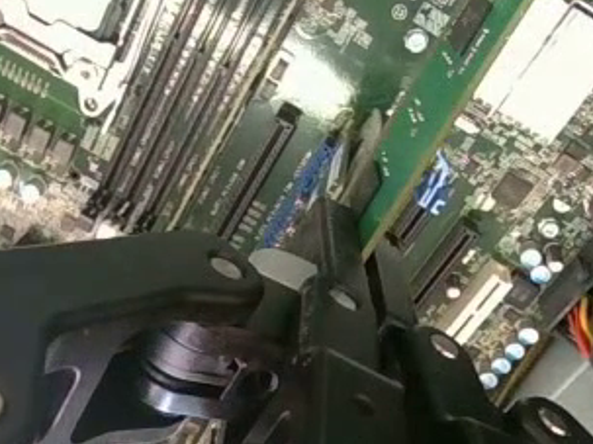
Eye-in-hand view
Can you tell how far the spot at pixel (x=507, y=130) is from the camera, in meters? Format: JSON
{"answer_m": 0.29}

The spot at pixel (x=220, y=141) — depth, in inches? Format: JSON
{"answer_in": 12}

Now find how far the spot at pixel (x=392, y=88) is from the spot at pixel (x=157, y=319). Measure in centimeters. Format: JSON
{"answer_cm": 20}

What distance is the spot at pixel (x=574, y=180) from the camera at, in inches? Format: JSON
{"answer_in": 11}

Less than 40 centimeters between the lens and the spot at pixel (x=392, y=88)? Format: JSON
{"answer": true}

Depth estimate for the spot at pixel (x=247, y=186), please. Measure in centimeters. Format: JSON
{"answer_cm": 30}

